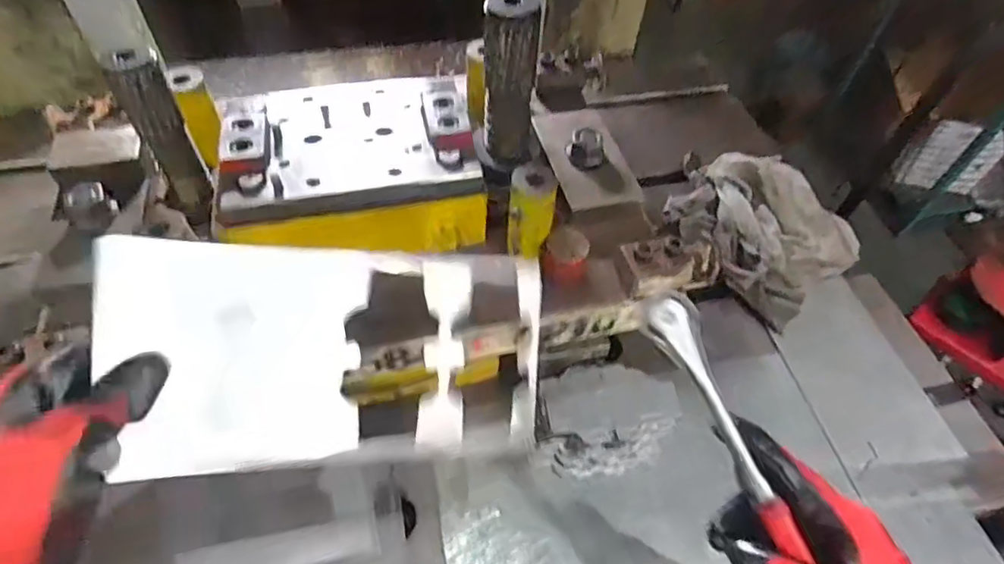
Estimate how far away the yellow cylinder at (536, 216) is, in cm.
52.3
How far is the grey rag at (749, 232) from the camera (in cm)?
74.5
